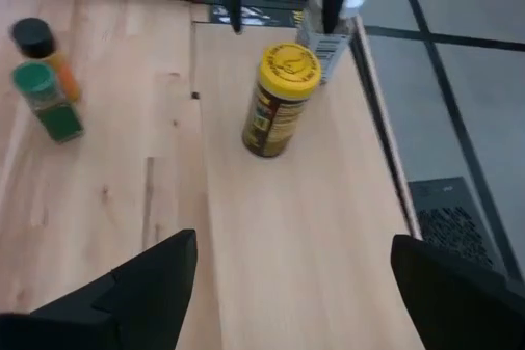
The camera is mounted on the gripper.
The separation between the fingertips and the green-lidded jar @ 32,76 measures 16.2 inches.
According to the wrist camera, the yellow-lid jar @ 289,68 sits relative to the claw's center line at 2.1 inches up.
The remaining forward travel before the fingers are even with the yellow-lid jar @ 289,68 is 6.8 inches.
